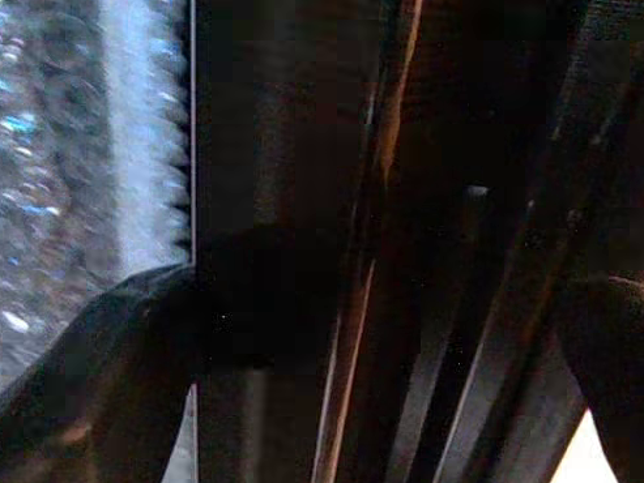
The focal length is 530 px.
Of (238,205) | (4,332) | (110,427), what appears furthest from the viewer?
(4,332)

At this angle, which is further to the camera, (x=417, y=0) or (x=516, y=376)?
(x=516, y=376)

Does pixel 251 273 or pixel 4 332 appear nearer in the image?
pixel 251 273

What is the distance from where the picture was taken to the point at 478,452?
124mm

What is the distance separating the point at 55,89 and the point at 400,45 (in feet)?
0.190

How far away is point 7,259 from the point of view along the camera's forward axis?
0.103m

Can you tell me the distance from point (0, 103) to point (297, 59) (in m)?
0.054

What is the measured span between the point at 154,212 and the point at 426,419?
0.077 m

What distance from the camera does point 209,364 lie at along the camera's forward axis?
0.097 metres

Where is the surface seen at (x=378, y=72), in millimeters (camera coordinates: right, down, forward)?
(8, -23, 72)

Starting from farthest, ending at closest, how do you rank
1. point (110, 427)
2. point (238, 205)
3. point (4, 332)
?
point (4, 332), point (238, 205), point (110, 427)

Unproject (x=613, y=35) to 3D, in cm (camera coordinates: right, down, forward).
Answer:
(4.7, -3.3, 8.5)

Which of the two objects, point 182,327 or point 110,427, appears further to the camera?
point 182,327

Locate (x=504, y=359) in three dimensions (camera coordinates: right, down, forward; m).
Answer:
(0.039, 0.025, 0.110)

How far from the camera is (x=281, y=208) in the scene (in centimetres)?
8.2

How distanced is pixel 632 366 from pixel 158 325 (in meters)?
0.069

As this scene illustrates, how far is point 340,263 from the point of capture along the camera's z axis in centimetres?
8.4

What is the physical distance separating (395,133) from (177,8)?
0.129 ft

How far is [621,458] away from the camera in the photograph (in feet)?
0.257

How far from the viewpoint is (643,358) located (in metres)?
0.074

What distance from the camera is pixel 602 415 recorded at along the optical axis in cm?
8.4

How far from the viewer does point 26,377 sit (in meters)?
0.062
